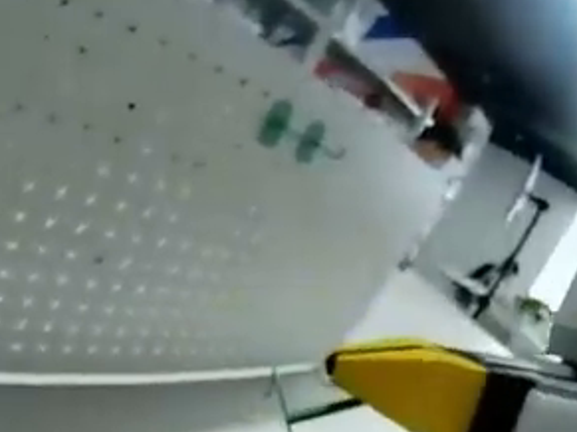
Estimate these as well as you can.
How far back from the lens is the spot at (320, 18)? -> 2611 millimeters
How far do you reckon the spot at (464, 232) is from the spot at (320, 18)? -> 3431 millimeters
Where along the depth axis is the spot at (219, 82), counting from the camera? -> 316 millimeters
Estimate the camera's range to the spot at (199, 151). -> 338 millimeters
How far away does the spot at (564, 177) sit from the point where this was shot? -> 4755 millimeters
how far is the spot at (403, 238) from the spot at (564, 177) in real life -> 5463 millimeters
